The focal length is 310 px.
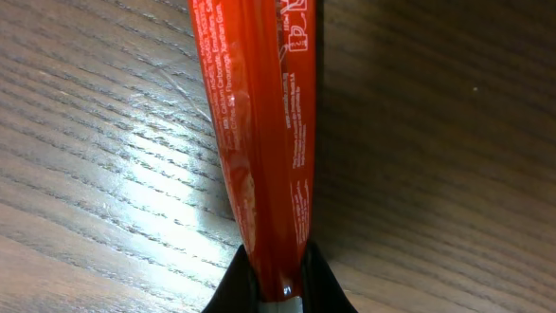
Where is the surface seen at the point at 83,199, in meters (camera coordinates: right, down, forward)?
(-0.059, 0.013, 0.091)

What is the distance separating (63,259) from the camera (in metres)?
0.10

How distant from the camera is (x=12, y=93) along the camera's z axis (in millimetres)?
81

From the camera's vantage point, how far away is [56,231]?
0.311ft

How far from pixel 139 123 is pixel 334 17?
5.8cm

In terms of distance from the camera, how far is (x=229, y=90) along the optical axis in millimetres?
63

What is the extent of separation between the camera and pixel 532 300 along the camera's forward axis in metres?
0.10

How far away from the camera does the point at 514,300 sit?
105mm

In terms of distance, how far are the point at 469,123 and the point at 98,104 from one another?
102mm

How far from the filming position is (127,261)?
9.9cm

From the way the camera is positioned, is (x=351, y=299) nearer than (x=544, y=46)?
No

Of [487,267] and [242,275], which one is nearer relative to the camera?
[242,275]

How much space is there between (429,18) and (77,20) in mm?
88

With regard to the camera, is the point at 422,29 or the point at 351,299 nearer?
the point at 422,29

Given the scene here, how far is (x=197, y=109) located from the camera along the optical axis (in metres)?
0.08

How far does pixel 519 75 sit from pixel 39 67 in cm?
12.6

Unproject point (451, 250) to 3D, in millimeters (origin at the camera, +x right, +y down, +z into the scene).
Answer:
(55, 30, 98)

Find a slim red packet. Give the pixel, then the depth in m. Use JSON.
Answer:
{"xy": [262, 131], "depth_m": 0.064}
